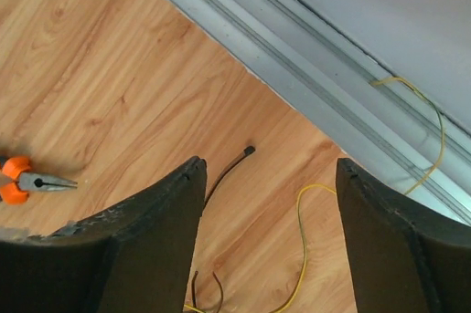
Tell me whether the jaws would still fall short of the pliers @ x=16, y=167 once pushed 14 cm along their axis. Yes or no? no
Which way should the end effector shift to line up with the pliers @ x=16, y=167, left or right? Left.
